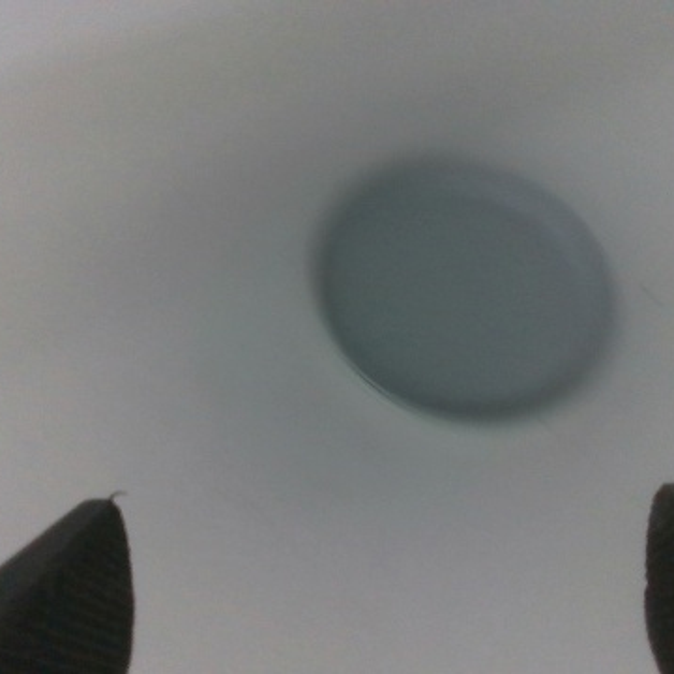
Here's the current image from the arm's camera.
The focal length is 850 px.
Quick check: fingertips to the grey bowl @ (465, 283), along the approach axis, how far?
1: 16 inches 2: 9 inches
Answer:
1
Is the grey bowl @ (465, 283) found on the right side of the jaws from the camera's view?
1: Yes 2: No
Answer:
1
